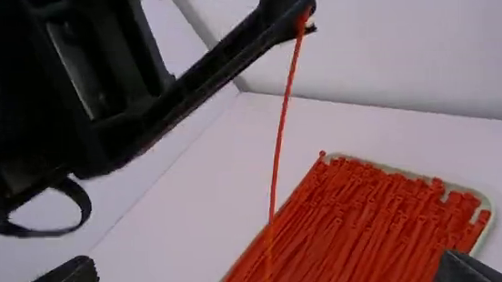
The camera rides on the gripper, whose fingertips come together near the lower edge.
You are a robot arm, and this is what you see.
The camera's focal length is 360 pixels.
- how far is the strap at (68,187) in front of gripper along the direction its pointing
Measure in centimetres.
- 3.2 cm
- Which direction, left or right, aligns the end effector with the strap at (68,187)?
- Left
